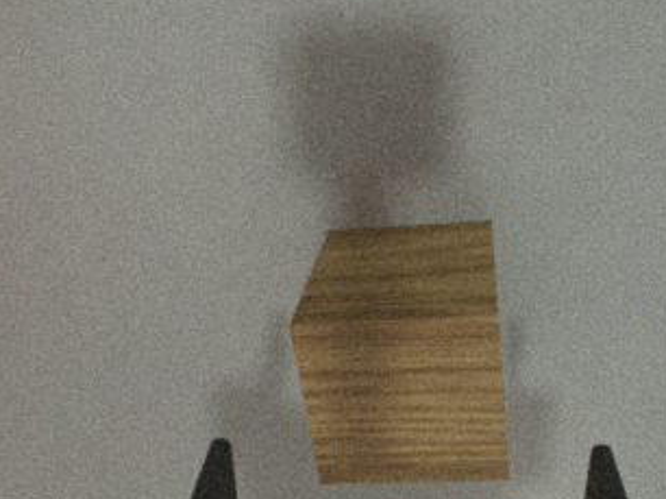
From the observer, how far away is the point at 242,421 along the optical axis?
298 millimetres

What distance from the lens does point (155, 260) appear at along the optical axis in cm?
26.8

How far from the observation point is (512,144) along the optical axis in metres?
0.22

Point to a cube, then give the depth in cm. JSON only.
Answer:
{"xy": [403, 356], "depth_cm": 19.7}

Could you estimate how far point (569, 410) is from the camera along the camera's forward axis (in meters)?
0.27

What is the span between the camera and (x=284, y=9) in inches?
8.41

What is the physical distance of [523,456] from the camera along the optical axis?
28.2 cm
